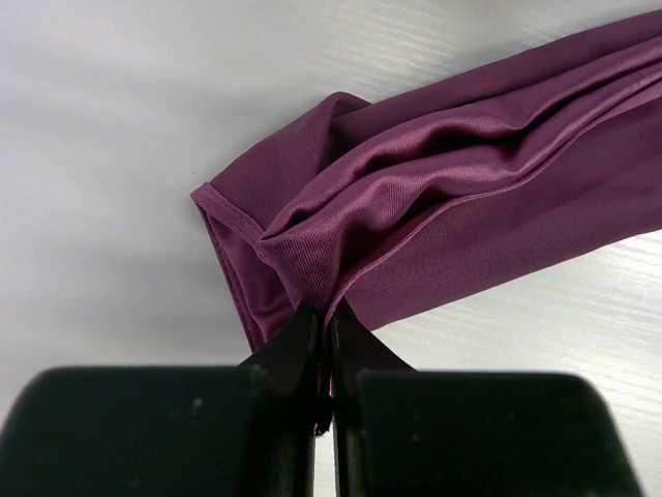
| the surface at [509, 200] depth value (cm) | 15.5 |
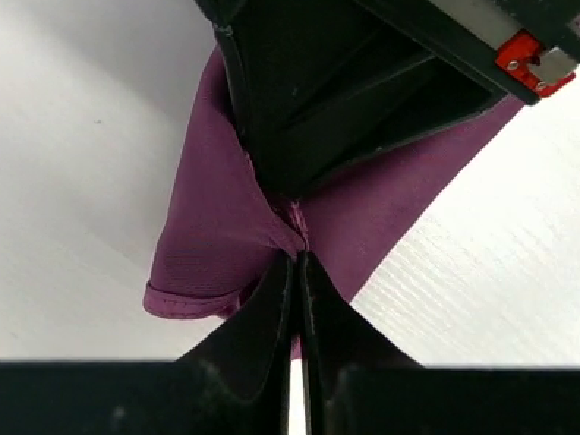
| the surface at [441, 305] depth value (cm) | 19.9 |
